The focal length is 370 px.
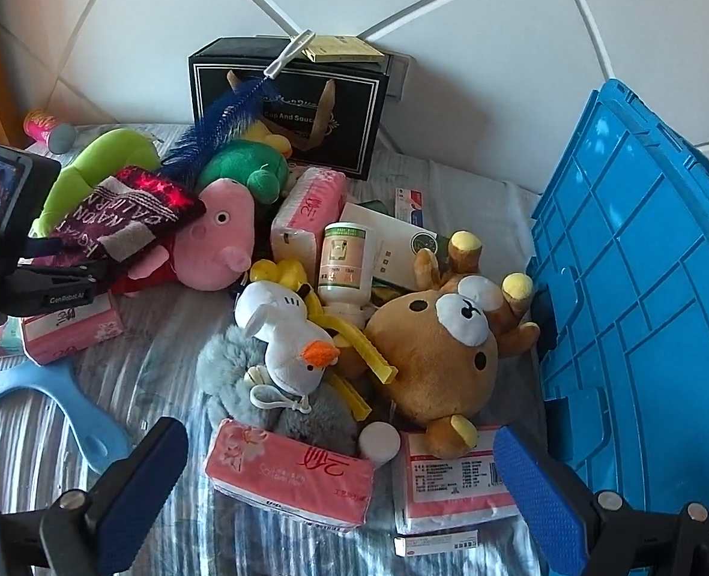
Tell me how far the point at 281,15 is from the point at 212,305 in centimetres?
46.3

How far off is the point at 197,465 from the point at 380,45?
0.609 m

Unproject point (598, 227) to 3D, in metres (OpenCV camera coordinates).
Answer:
(0.206, -0.055, 0.259)

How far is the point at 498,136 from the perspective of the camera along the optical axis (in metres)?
0.580

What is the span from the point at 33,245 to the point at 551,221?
1.645 ft

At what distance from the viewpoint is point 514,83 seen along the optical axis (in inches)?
19.60

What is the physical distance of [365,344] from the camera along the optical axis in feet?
0.951

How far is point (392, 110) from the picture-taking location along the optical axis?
57.8 centimetres

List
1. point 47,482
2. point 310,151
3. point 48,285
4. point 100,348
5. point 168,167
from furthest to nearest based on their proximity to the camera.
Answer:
point 310,151 > point 168,167 > point 100,348 > point 47,482 > point 48,285

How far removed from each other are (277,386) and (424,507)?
0.507 ft

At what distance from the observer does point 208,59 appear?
1.352 ft

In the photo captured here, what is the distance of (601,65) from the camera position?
422mm

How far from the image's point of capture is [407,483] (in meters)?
0.266

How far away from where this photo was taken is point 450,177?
0.604 m

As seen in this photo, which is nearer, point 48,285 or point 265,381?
point 48,285

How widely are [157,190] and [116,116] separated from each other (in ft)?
1.608

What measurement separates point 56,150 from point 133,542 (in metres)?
0.779

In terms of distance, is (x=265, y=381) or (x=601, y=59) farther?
(x=601, y=59)

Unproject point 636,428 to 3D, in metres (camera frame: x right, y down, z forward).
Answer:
(0.186, 0.086, 0.176)

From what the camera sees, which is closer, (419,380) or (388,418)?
(419,380)

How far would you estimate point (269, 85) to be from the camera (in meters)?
0.401

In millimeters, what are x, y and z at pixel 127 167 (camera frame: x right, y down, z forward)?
(-272, -152, 371)

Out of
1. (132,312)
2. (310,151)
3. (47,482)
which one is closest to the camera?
(47,482)
